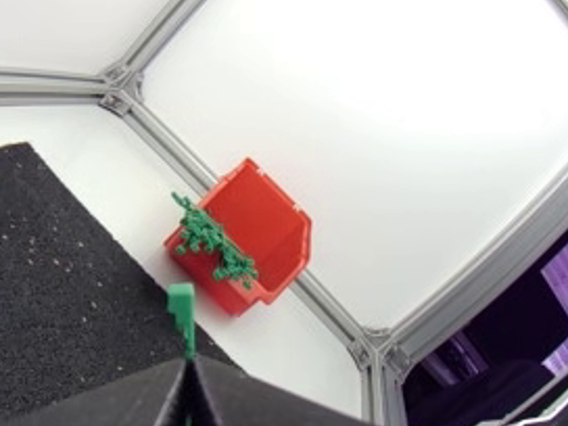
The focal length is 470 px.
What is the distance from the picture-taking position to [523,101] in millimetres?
773

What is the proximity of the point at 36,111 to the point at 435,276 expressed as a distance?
0.725 m

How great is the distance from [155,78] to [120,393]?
0.844 meters

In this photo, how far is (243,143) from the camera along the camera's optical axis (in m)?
0.842

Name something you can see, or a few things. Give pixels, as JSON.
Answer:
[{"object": "tie", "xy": [182, 305]}]

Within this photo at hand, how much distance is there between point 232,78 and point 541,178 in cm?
59.9

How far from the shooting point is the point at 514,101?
0.774 metres

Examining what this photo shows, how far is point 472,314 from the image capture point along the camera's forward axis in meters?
0.813

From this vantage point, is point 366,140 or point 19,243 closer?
point 19,243

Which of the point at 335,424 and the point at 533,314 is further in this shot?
the point at 533,314

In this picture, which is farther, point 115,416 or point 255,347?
point 255,347

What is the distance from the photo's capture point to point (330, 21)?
0.785 metres

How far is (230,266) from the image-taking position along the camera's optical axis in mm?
454

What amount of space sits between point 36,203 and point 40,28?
10.97 inches

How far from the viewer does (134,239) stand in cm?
54.1

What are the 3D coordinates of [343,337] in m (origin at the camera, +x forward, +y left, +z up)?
(0.856, -0.115, -0.227)

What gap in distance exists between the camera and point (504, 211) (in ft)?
2.671

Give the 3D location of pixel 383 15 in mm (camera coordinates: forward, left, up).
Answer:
(773, -185, 343)
